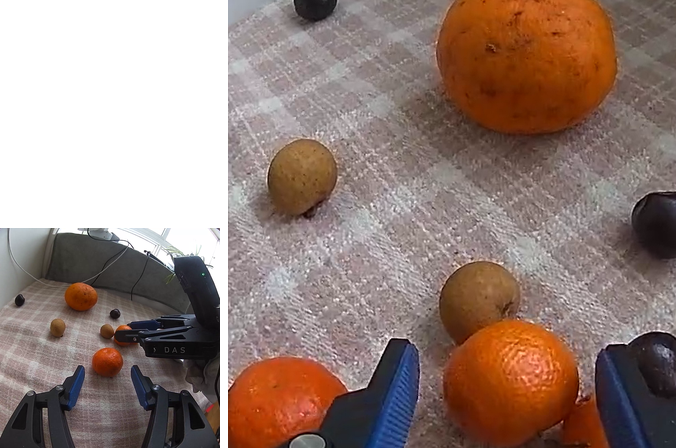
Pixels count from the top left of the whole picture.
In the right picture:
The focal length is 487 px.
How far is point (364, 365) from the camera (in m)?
0.150
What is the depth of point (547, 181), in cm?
18.8
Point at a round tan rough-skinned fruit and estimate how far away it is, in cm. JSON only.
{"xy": [478, 300], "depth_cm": 14.3}
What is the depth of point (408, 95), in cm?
21.6
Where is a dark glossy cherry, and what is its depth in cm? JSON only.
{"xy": [663, 364], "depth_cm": 13.0}
